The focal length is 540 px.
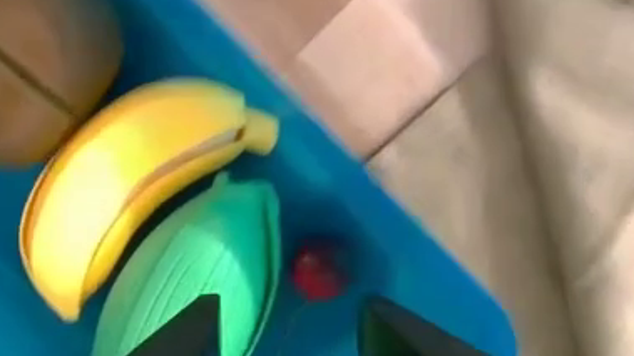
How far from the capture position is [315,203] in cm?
19.0

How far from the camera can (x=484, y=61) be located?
0.194 m

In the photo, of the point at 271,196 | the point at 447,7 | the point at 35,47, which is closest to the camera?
the point at 35,47

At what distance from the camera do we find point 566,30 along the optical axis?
0.180 m

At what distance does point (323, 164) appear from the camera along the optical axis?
18.6cm

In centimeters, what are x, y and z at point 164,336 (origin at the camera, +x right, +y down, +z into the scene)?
(-2.4, 2.5, 8.0)

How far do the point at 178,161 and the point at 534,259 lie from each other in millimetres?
131

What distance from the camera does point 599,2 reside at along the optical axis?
17.9cm

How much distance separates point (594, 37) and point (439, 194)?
0.066 metres

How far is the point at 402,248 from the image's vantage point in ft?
0.619

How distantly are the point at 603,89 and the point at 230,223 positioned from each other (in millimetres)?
122

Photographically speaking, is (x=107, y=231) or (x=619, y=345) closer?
(x=107, y=231)

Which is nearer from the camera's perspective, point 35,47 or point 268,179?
point 35,47

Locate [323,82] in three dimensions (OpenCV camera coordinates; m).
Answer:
(0.001, -0.032, 0.191)

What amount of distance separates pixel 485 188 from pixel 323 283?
66 millimetres

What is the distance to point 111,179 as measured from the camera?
15.2 centimetres

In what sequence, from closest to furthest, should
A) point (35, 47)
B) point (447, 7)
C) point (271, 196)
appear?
1. point (35, 47)
2. point (271, 196)
3. point (447, 7)

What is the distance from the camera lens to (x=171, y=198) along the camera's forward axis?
0.176m

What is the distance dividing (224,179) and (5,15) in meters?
0.077

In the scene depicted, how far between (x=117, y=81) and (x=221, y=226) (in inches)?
2.47

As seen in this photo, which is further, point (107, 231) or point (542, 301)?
point (542, 301)

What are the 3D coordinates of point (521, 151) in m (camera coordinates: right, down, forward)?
(0.069, -0.009, 0.198)

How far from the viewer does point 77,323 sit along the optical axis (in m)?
0.187
